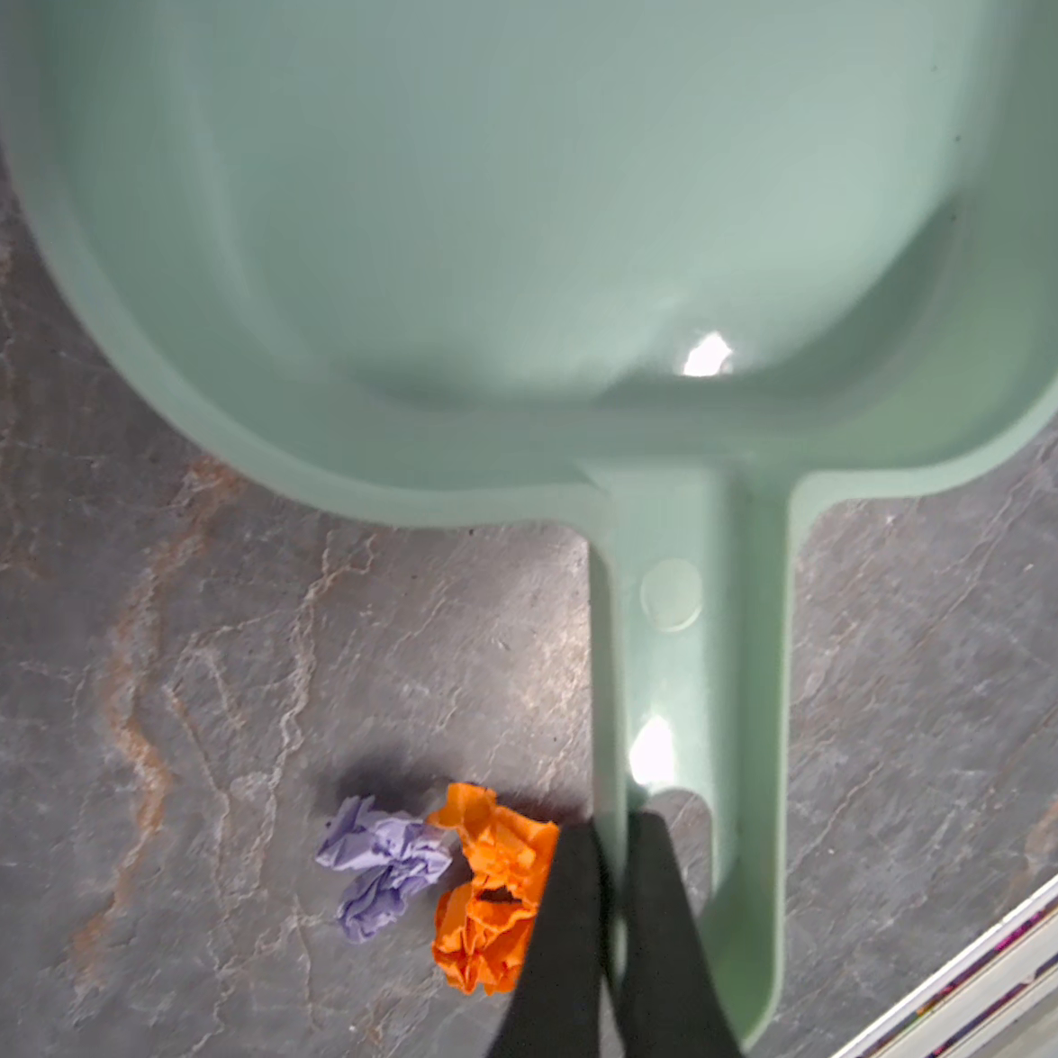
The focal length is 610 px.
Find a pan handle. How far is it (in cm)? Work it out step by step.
Pixel: (691, 548)
Endpoints: (594, 754), (786, 757)
Apparent span = sqrt((786 - 594)^2 + (757 - 754)^2) = 192 px
Actual span: about 2.7 cm
Depth = focal length * actual span / apparent span = 610 * 2.7 / 192 = 8.6 cm
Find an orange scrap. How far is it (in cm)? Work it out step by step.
Pixel: (488, 912)
Endpoints: (450, 983), (499, 806)
Apparent span = sqrt((499 - 450)^2 + (983 - 806)^2) = 184 px
Actual span: about 5.0 cm
Depth = focal length * actual span / apparent span = 610 * 5.0 / 184 = 16.6 cm
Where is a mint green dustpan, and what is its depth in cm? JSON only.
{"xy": [662, 263], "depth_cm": 11.9}
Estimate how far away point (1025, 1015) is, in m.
0.26
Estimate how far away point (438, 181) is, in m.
0.11
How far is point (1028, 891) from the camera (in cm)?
23.0
